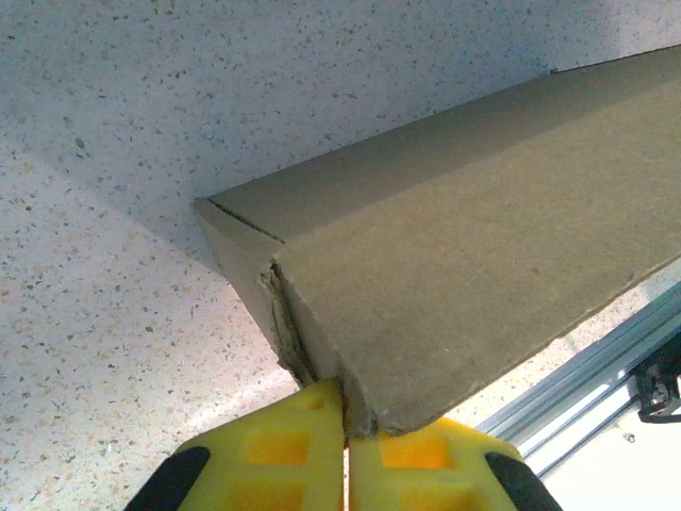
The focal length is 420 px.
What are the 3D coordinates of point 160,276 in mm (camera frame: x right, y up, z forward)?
(-102, -12, 233)

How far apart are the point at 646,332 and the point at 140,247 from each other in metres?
0.464

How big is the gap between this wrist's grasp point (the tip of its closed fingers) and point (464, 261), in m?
0.044

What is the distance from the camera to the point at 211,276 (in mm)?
244

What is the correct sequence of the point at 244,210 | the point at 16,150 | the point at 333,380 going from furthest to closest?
1. the point at 16,150
2. the point at 244,210
3. the point at 333,380

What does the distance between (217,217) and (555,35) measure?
304 mm

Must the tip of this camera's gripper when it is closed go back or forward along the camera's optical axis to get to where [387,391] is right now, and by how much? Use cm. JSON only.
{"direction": "back", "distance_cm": 1.8}

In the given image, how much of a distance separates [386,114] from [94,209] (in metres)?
0.183

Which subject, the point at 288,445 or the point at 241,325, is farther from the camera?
the point at 241,325

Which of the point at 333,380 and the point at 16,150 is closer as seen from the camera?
the point at 333,380

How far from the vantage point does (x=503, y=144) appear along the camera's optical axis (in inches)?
5.54

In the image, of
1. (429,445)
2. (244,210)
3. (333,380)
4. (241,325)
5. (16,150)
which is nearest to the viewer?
(429,445)

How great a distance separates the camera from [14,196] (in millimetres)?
203

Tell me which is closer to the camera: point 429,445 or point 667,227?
point 429,445

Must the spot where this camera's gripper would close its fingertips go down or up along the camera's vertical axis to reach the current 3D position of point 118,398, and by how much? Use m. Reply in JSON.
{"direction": "down", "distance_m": 0.047}

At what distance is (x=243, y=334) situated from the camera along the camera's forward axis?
255 millimetres

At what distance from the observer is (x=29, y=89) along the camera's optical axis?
7.87 inches

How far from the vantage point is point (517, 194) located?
4.60 inches

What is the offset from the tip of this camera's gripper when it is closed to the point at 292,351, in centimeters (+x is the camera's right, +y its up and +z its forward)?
(-1.5, 0.7, 2.3)

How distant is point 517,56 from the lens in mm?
308

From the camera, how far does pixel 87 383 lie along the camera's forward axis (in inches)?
8.88

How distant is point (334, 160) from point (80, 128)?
0.131 meters

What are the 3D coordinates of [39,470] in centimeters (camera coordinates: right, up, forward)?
(-16.2, -11.6, 22.2)

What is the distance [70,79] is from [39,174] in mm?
50

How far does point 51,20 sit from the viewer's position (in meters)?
0.200

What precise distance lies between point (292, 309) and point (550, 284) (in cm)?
6.2

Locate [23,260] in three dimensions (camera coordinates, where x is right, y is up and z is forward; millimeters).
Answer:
(-160, -3, 208)
